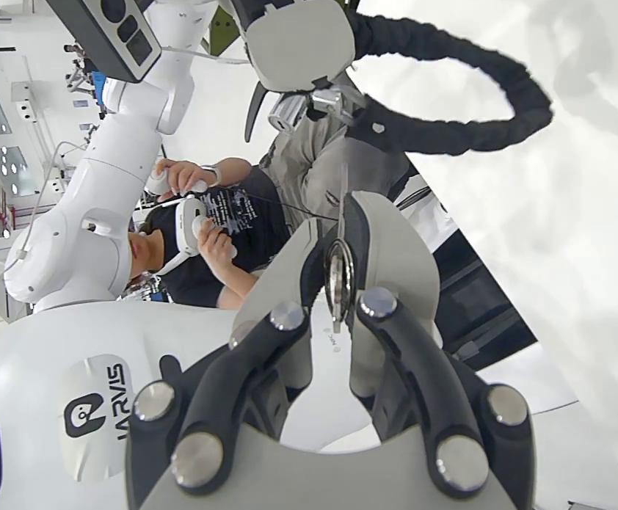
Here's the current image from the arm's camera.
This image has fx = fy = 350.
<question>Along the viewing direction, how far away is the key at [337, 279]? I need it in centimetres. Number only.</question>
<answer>10.8</answer>
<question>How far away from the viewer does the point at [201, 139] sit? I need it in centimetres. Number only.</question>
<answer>414.9</answer>
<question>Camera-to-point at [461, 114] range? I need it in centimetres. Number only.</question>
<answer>46.0</answer>
